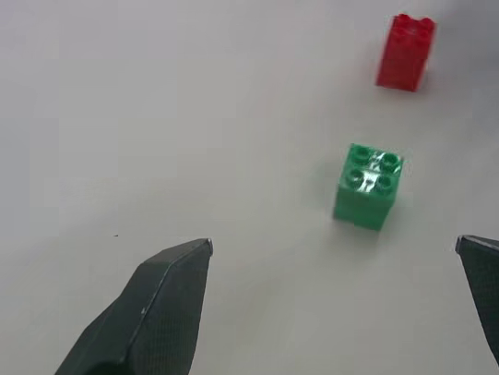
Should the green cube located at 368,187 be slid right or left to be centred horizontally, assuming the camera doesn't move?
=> left
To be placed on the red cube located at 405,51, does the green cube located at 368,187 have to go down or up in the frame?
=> up
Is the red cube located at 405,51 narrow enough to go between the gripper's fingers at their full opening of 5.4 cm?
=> yes
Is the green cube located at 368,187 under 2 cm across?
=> no
